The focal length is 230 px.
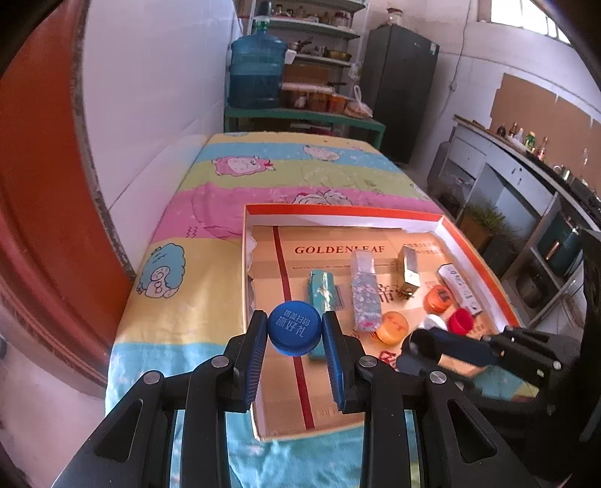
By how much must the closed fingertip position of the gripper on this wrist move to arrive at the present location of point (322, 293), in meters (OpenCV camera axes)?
(0.022, -0.004, 0.062)

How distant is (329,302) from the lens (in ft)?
0.622

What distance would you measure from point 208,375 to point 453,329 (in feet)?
0.759

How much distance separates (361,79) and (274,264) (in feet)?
7.760

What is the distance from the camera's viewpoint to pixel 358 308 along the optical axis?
0.187m

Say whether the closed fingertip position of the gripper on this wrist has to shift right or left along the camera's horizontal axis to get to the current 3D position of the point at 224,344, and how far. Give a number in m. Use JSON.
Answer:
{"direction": "left", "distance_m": 0.056}

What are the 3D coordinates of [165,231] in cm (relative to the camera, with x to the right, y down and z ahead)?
(-16.2, -3.2, 25.4)

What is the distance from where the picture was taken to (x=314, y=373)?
15.9 centimetres

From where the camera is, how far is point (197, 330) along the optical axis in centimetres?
17.1

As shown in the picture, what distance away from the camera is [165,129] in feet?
0.861

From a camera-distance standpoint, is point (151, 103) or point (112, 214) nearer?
point (112, 214)

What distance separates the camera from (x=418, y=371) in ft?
0.371

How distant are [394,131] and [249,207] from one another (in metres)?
2.219

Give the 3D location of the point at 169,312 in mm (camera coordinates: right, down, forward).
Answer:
(-111, 48, 179)

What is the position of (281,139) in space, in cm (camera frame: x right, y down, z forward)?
(-3.9, -31.6, 56.4)

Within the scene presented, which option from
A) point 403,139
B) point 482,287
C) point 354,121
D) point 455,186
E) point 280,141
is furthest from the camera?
point 403,139

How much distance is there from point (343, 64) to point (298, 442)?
236.4 cm

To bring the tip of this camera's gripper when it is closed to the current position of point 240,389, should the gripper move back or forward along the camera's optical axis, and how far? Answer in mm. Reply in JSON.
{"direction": "back", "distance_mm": 63}

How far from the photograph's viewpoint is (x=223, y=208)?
29.7 centimetres

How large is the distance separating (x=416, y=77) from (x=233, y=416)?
8.134ft

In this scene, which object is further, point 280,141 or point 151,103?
point 280,141

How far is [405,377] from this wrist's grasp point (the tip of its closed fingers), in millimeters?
73

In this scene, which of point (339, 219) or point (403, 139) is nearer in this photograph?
point (339, 219)

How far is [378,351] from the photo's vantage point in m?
0.176

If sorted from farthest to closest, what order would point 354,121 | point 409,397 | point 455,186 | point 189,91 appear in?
point 455,186, point 354,121, point 189,91, point 409,397

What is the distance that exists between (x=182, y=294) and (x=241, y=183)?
0.224m

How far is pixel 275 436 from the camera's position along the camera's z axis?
100 mm
